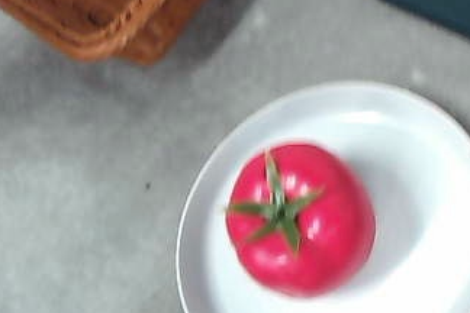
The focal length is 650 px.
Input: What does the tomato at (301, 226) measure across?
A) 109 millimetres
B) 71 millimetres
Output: B)
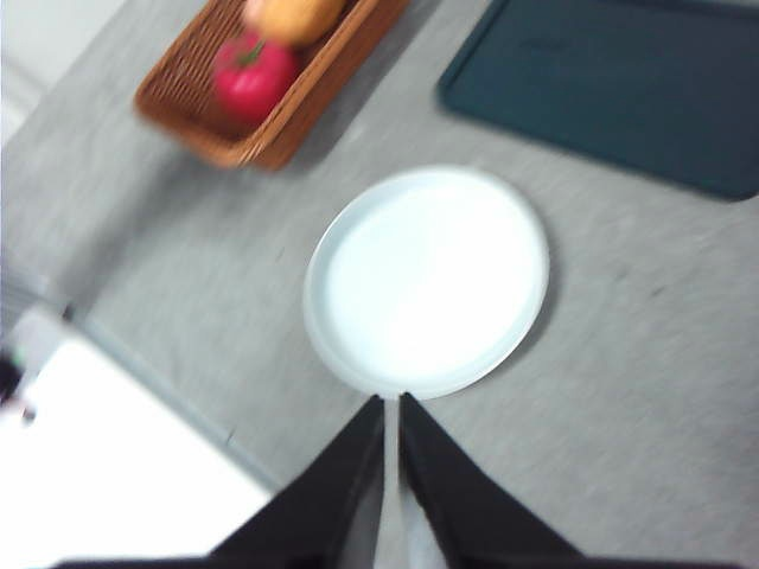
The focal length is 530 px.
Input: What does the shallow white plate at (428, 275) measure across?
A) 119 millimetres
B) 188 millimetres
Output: B)
